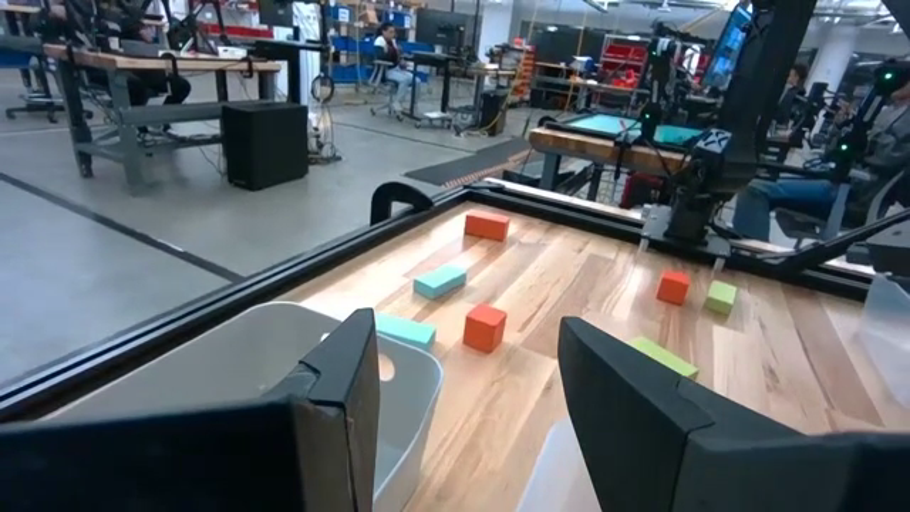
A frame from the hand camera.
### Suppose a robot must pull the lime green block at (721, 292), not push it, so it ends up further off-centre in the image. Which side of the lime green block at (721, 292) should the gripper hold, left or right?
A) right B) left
A) right

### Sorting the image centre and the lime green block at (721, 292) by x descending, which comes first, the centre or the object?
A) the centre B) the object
B) the object

